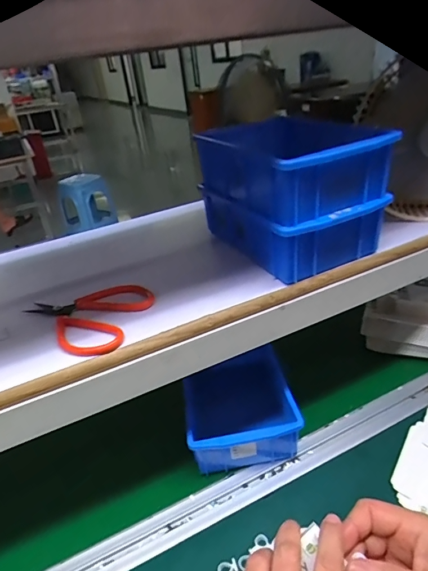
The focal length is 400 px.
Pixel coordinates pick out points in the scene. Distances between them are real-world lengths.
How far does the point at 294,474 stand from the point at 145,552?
0.604 ft

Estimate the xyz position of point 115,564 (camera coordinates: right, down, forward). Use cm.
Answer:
(-10.1, 28.6, 41.5)

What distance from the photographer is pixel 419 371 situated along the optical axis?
0.609 m

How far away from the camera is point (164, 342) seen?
35.9 centimetres

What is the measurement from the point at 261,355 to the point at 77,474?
37.8 cm

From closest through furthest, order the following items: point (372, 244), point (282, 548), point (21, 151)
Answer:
point (282, 548)
point (372, 244)
point (21, 151)

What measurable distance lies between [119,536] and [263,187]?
40.0cm

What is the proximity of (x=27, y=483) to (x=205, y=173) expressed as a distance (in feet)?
1.876

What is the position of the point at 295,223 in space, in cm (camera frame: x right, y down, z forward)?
(7.3, -5.5, 36.2)

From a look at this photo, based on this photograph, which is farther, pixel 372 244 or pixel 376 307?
pixel 376 307

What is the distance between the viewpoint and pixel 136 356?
0.350 meters

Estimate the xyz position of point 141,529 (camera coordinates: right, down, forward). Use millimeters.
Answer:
(-79, 268, 445)

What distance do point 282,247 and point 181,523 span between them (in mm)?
318

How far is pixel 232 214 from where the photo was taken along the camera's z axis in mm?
451

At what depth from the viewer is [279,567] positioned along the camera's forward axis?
0.270m

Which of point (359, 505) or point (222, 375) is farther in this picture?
point (222, 375)

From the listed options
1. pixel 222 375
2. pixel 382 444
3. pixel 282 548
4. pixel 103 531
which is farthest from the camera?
pixel 103 531

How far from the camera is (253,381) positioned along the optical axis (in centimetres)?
58.3

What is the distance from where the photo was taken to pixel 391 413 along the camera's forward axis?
0.533 meters

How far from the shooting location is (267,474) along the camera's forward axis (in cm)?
48.1

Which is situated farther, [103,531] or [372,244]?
[103,531]

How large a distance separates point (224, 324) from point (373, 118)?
305 mm

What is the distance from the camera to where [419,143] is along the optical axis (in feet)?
1.486
